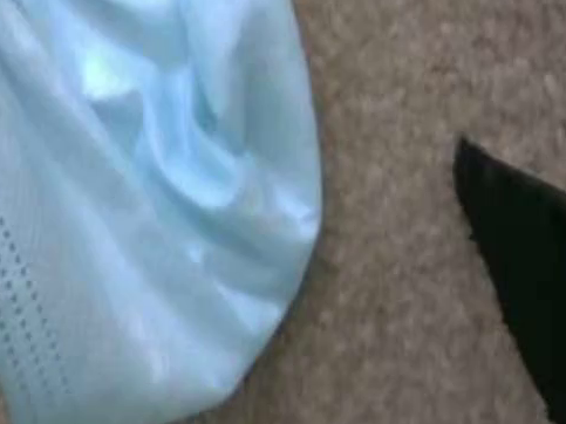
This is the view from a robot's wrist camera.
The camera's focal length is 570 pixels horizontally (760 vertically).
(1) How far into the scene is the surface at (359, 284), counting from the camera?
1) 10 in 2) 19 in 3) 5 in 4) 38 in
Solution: 3)
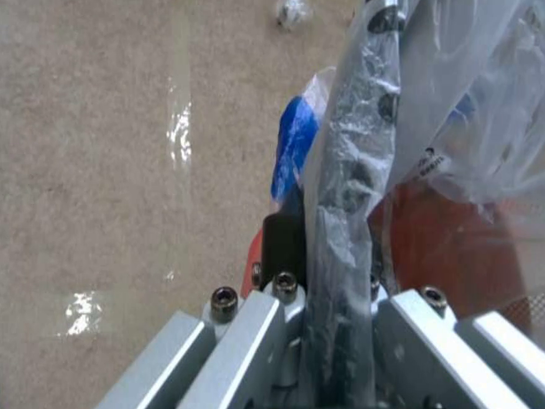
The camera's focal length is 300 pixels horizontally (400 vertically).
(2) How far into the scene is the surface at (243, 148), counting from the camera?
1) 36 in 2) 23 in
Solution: 2)
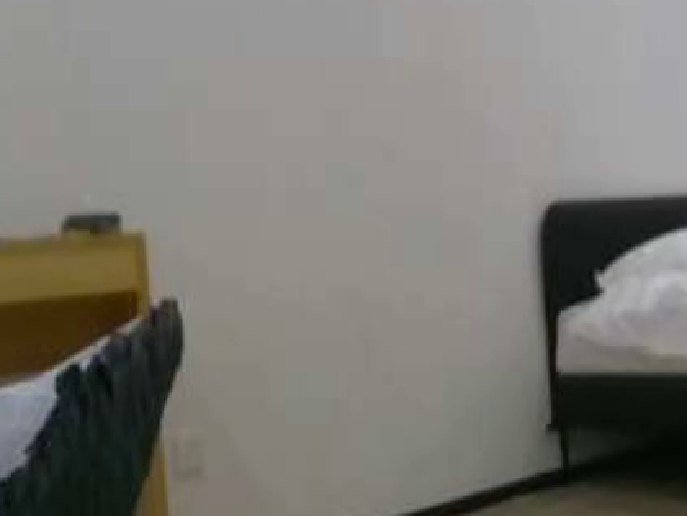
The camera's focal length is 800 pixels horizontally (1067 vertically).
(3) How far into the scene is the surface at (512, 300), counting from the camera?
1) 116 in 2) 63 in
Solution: 1)
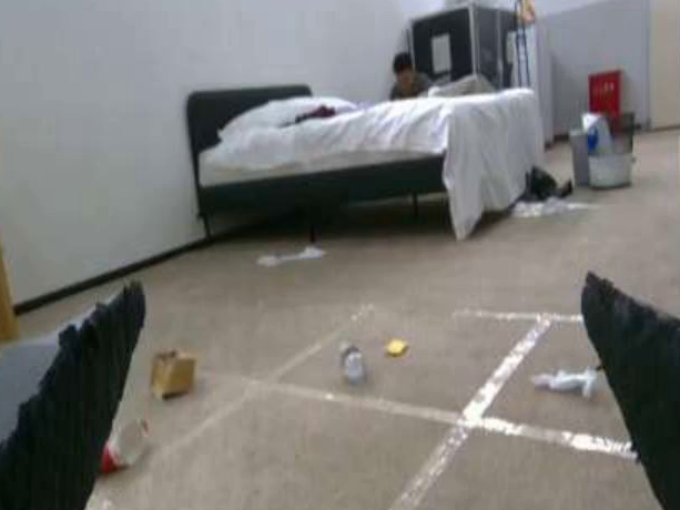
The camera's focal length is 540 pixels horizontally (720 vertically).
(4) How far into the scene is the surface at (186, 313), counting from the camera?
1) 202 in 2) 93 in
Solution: 2)
